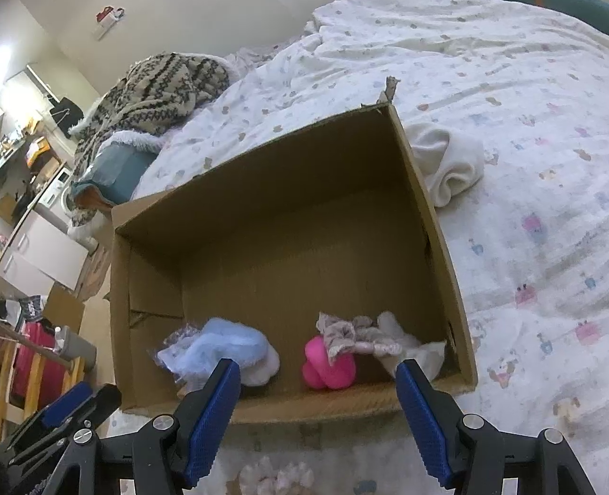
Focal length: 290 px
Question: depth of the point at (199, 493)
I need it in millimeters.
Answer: 198 millimeters

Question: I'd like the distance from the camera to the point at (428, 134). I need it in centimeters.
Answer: 27.2 centimeters

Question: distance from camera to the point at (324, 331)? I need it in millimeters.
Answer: 210 millimeters

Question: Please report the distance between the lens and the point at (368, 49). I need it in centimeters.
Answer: 67.5 centimeters

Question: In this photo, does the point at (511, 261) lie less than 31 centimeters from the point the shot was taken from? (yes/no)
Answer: Yes

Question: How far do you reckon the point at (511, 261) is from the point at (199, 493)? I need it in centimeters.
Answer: 37.2 centimeters

